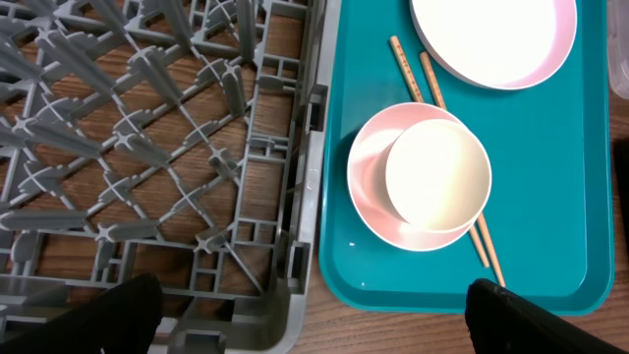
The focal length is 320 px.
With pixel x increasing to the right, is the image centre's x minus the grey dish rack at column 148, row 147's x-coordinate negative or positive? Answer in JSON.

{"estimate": "positive"}

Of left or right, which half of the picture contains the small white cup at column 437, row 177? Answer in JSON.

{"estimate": "right"}

